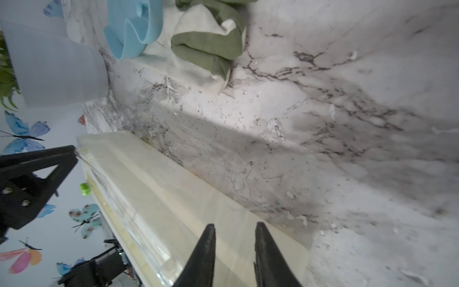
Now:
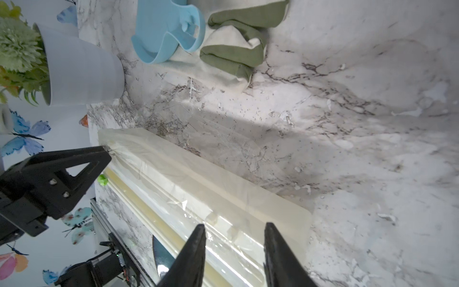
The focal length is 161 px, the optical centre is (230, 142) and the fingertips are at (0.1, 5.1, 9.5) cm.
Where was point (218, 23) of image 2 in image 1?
[186, 3]
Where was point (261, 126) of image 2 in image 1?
[245, 137]
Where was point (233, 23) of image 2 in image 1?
[203, 1]
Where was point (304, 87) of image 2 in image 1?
[297, 86]
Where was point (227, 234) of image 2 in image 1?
out of view
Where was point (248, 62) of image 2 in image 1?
[223, 54]
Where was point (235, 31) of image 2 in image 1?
[205, 12]
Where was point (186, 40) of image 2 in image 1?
[143, 27]
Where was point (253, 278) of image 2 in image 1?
out of view
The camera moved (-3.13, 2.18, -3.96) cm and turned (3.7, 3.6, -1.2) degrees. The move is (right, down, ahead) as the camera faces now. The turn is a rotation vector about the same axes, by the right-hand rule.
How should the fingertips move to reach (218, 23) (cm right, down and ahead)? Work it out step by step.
In image 1: (186, 3)
Lens distortion: small
Corrected for the turn = (186, 3) rotated by (-3.7, -3.6, 1.2) degrees = (180, 17)
Disparity in x = 180 - 218 = -38 px
Pixels from centre = 180 - 230 = -50 px
Depth = (focal length × move right - pixels from centre × move ahead) / disparity = (161 × (-3.13) - (-50) × (-3.96)) / (-38) = (-503.93 - 198) / (-38) = -701.93 / (-38) = 18.5 cm
Right of the camera ≈ -1.4 cm
Down from the camera ≈ -12.7 cm
From the fingertips = (right, down, depth) - fingertips = (-1.4, -12.7, 18.5) - (0.1, 5.1, 9.5) = (-1.5, -17.8, 9.0) cm
Between the fingers? no
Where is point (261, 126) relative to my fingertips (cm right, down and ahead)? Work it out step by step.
In image 1: (245, 137)
Lens distortion: small
Corrected for the turn = (245, 137) rotated by (-3.7, -3.6, 1.2) degrees = (235, 148)
Disparity in x = 235 - 261 = -26 px
Pixels from centre = 235 - 230 = 5 px
Depth = (focal length × move right - pixels from centre × move ahead) / disparity = (161 × (-3.13) - 5 × (-3.96)) / (-26) = (-503.93 - (-19.8)) / (-26) = -484.13 / (-26) = 18.6 cm
Right of the camera = (x - centre x) × depth / focal length = (261 - 230) × 18.6 / 161 = 3.6 cm
Down from the camera = (y - centre y) × depth / focal length = (126 - 142) × 18.6 / 161 = -1.8 cm
From the fingertips = (right, down, depth) - fingertips = (3.6, -1.8, 18.6) - (0.1, 5.1, 9.5) = (3.5, -6.9, 9.1) cm
Between the fingers? no
